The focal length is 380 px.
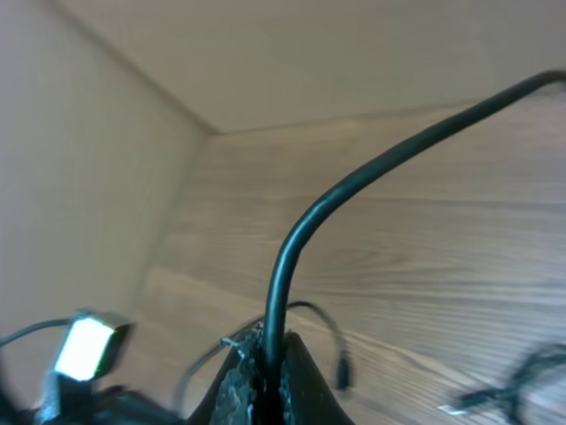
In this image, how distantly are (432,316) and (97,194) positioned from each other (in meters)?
0.76

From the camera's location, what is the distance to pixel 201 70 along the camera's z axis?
78.7 centimetres

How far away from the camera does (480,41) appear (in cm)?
47.7

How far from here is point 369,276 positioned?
56.1cm

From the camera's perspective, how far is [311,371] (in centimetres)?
7.1

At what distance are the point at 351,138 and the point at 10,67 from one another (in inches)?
27.05

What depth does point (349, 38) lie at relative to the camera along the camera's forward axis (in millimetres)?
555

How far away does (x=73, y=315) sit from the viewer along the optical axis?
2.834 ft

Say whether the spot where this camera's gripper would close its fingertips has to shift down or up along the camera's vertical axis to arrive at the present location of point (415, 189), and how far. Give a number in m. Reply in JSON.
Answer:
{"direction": "up", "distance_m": 0.069}

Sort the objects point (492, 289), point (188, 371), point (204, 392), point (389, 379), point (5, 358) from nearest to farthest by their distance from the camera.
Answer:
1. point (492, 289)
2. point (389, 379)
3. point (204, 392)
4. point (188, 371)
5. point (5, 358)

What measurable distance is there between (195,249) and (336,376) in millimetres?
465

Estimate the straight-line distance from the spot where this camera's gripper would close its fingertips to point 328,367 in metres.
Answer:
0.49

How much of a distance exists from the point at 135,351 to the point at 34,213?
1.220 feet

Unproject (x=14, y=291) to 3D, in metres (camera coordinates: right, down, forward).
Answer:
(-0.558, 0.163, 0.782)

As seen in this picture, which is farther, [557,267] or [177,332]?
[177,332]

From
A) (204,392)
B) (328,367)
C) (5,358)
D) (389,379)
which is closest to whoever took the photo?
(389,379)

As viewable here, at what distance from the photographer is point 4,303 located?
0.77 m

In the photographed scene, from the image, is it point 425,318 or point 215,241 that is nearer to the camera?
point 425,318

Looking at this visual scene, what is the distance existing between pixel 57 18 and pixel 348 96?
0.64 metres

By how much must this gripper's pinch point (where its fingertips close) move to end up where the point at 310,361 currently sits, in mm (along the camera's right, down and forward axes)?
(7, -5, -21)

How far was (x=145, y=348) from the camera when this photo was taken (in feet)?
2.75

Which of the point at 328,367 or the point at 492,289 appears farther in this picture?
the point at 328,367

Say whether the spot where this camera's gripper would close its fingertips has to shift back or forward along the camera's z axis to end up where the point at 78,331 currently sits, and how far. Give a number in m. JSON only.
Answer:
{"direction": "forward", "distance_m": 0.174}

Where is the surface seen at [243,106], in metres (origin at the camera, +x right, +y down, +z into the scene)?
(-0.089, -0.236, 0.854)

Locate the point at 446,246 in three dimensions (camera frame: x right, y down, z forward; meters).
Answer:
(0.216, 0.044, 0.507)

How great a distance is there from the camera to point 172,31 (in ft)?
2.31

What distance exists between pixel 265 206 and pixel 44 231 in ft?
1.58
